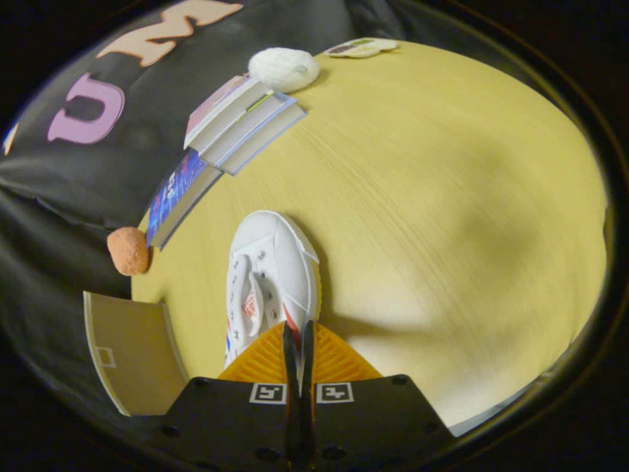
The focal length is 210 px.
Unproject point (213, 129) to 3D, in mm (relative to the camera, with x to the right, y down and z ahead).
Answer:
(-146, -185, 258)

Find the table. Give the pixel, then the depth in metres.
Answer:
(434,196), 0.163 metres

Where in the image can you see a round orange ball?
(128, 250)

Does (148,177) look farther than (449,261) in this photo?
Yes

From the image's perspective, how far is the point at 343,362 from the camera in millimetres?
91

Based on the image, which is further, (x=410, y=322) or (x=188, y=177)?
(x=188, y=177)

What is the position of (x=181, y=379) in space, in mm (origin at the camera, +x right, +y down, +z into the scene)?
(-224, 282, 233)

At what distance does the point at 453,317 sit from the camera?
0.129 meters

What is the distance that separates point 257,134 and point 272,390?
1.099 ft

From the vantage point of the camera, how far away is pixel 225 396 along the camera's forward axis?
53 millimetres

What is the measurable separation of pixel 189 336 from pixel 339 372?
0.312 metres

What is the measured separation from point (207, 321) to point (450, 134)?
0.404 m

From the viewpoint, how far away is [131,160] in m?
0.495

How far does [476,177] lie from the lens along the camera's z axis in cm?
14.5

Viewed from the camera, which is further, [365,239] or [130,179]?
[130,179]

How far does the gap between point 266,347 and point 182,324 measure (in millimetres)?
289

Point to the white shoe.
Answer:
(270, 275)

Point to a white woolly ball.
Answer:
[284,69]

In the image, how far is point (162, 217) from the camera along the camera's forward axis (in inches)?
14.32

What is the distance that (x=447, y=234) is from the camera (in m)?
0.150

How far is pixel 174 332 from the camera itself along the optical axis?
299 mm
